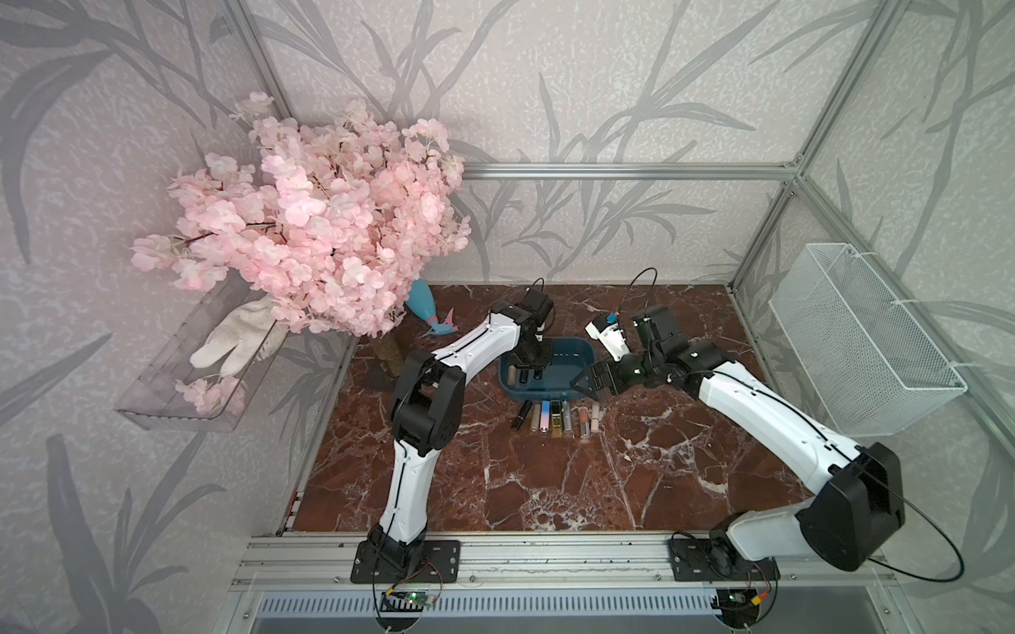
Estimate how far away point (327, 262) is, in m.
0.600
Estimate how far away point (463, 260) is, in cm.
120.9
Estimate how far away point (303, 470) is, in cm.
91.7
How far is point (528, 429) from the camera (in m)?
0.918
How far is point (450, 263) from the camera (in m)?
1.216
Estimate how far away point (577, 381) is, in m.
0.740
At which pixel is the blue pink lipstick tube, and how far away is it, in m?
(545, 406), 0.948 m
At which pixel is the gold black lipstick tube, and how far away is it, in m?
(555, 405), 0.951 m
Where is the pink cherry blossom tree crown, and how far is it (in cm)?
(339, 250), 64.9 cm
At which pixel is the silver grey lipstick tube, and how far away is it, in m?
(566, 409), 0.944 m
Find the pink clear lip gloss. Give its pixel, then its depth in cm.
(583, 412), 94.2 cm
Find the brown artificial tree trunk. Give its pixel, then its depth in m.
(386, 347), 0.919 m
